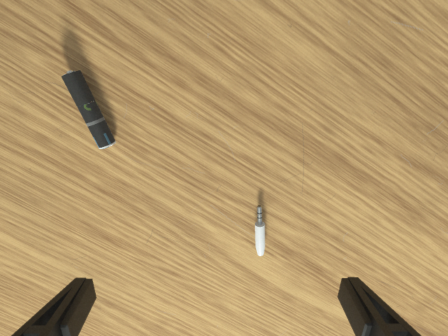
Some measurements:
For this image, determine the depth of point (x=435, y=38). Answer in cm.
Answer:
About 14.3 cm
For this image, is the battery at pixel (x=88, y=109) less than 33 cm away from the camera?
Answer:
Yep
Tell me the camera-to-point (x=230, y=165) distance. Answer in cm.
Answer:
About 17.9 cm
